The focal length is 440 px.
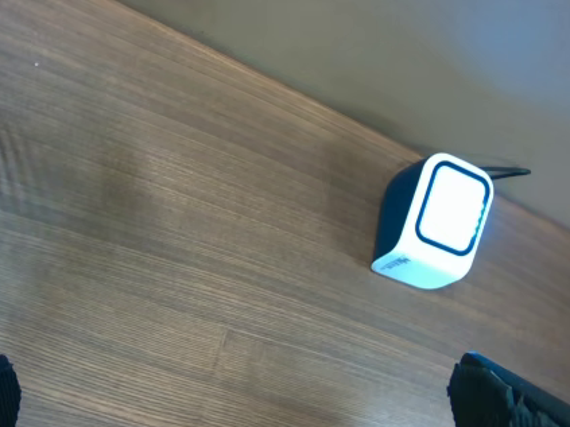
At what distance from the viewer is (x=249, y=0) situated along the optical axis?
423 mm

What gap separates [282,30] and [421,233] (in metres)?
0.24

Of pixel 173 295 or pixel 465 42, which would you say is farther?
pixel 465 42

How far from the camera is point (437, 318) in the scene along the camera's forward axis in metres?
0.50

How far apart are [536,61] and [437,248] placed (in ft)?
0.62

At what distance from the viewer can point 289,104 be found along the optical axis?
50.4 centimetres

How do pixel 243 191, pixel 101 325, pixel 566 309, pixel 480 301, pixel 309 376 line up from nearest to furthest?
pixel 101 325 → pixel 309 376 → pixel 243 191 → pixel 480 301 → pixel 566 309

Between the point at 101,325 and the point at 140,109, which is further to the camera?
the point at 140,109

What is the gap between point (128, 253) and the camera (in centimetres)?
37.7

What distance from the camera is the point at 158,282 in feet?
1.25

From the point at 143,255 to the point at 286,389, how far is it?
18.1 cm

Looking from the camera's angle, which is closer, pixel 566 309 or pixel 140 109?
pixel 140 109

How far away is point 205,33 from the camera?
1.534 feet

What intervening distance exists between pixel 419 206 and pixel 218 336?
0.23m

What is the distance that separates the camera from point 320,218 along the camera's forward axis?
1.559 feet

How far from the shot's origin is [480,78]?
45.1 cm

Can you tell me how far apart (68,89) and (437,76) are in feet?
1.19

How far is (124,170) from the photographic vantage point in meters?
0.40

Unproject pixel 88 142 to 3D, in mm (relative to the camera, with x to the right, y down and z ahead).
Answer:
(-183, -67, 391)

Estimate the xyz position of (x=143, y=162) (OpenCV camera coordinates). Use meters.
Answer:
(-0.136, -0.049, 0.408)

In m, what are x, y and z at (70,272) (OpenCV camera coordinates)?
(-0.181, 0.050, 0.351)

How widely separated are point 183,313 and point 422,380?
263 mm

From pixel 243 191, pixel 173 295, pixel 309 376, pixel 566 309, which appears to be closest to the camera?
pixel 173 295
